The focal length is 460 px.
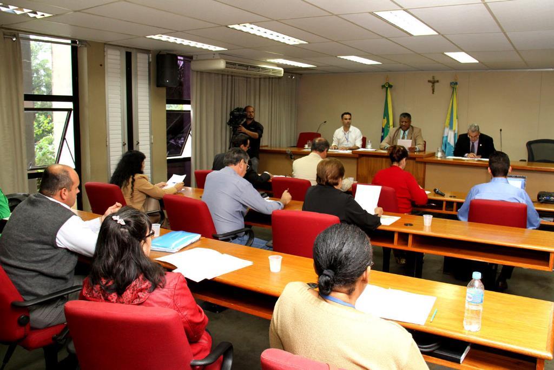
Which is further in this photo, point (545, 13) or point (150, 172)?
point (150, 172)

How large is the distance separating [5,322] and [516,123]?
931 cm

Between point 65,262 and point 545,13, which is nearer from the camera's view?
point 65,262

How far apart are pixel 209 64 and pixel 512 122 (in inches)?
236

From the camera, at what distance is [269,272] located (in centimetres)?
241

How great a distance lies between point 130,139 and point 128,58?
1204mm

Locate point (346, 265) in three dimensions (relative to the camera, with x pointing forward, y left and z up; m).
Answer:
(1.48, -0.22, -0.26)

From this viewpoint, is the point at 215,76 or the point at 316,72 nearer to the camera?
the point at 215,76

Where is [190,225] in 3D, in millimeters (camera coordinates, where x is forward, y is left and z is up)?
(3605, 681, -314)

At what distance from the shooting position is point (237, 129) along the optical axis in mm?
8289

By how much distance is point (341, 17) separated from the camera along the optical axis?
442 centimetres

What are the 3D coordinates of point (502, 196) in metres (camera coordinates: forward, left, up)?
(4.01, -1.96, -0.10)

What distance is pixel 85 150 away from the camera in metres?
6.48

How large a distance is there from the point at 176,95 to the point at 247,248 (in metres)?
5.83

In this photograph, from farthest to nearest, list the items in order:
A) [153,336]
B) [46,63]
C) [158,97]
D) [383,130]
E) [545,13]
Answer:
[383,130] > [158,97] > [46,63] > [545,13] > [153,336]

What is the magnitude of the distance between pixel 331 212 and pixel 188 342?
1.87 meters

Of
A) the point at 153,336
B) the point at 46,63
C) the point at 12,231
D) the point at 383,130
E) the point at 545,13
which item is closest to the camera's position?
the point at 153,336

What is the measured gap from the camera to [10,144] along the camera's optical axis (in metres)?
5.52

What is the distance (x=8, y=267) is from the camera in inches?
91.1

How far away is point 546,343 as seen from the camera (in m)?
1.67

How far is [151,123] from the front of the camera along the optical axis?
731 centimetres

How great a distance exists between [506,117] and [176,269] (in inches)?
338

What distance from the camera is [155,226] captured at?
3.08 m
